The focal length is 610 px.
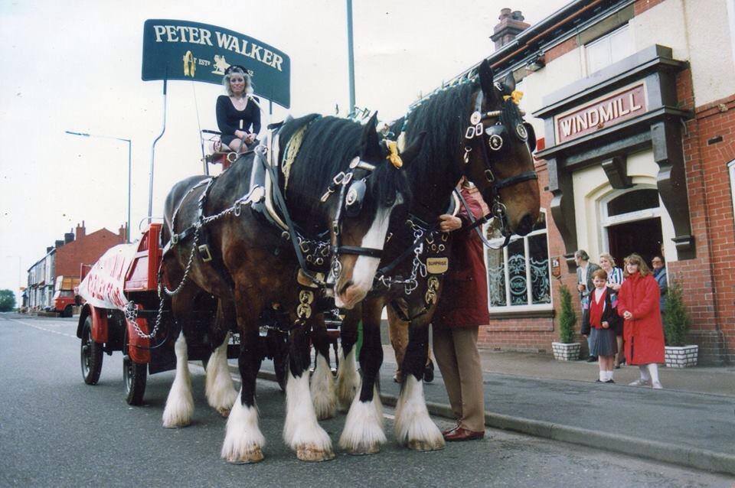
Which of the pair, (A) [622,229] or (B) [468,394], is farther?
(A) [622,229]

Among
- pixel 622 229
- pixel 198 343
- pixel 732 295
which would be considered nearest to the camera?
pixel 198 343

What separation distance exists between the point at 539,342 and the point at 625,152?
4130 mm

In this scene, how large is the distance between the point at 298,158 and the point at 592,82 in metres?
8.62

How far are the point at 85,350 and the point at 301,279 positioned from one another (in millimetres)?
5300

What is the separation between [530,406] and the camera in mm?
5883

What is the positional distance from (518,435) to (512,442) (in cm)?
32

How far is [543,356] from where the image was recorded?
12.1 metres

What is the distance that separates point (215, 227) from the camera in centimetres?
468

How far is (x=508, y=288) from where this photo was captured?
1351 centimetres

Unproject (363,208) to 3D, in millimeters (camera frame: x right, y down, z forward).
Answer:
(-24, -203, 3484)

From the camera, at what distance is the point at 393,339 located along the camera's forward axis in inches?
236

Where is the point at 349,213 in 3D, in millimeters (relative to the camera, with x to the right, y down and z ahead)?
(-102, -172, 3480)

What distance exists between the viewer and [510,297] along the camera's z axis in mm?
13461

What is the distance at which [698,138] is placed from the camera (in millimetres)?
9797

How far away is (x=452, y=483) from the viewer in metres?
3.50

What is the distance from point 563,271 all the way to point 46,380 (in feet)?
29.8

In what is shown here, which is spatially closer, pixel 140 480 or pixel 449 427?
pixel 140 480

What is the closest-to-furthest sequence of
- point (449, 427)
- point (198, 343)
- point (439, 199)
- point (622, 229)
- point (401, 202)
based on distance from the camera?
1. point (401, 202)
2. point (439, 199)
3. point (449, 427)
4. point (198, 343)
5. point (622, 229)

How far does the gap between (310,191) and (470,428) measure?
215 cm

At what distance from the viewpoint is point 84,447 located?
175 inches

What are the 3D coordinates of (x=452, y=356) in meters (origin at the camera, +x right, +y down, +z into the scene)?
(0.66, 0.87, 4.75)

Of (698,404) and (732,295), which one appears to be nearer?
(698,404)
